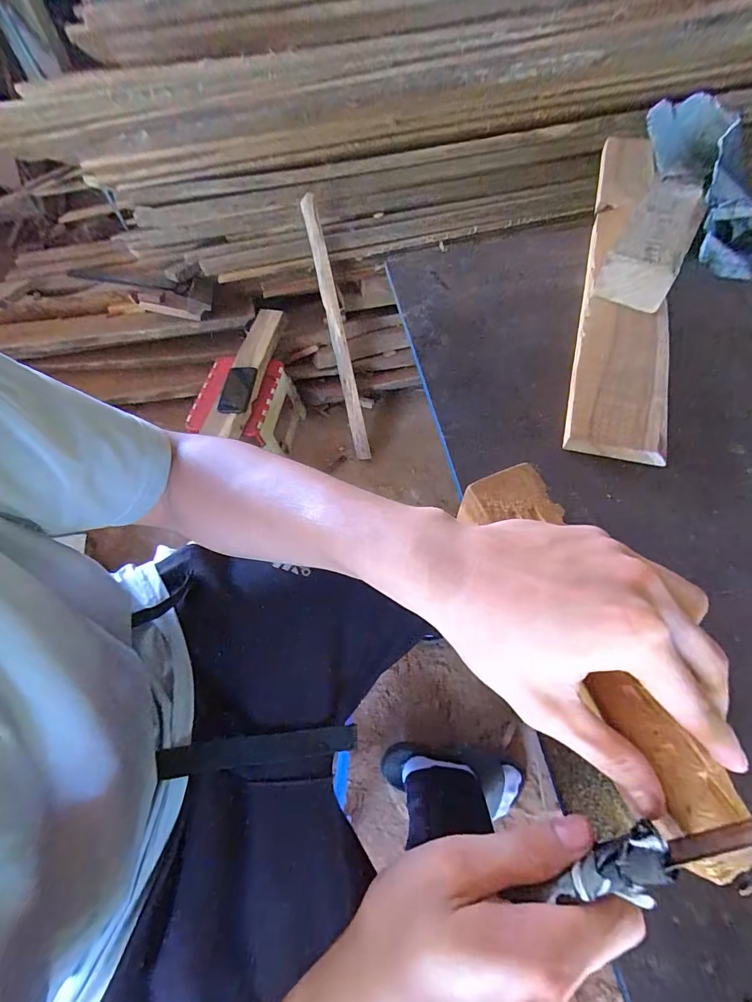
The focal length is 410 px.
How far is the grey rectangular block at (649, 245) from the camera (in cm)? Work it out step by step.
Endpoints: (685, 180), (622, 306)
Real span: about 13.4 cm
Apparent span = sqrt((685 - 622)^2 + (306 - 180)^2) = 141 px
Depth = focal length * real span / apparent span = 410 * 13.4 / 141 = 39.0 cm
